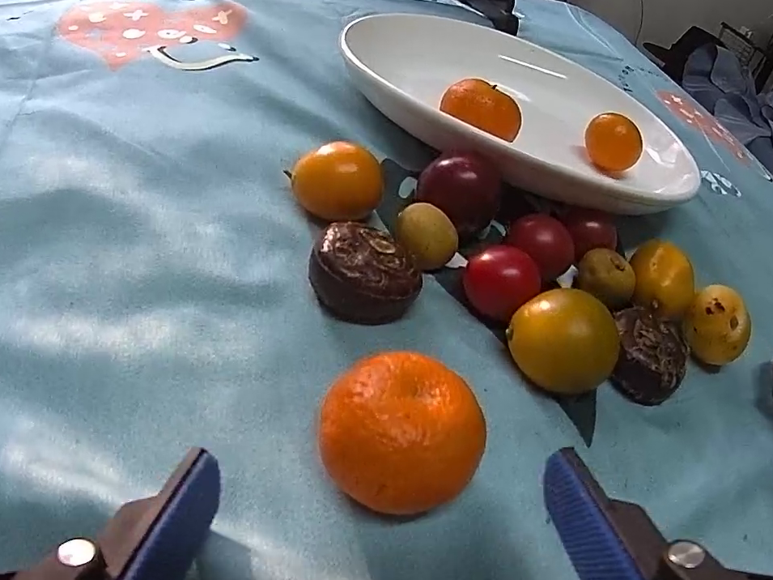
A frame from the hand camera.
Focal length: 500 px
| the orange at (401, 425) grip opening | 4 cm |
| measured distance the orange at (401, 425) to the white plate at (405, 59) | 30 cm |
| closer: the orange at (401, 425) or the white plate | the orange |
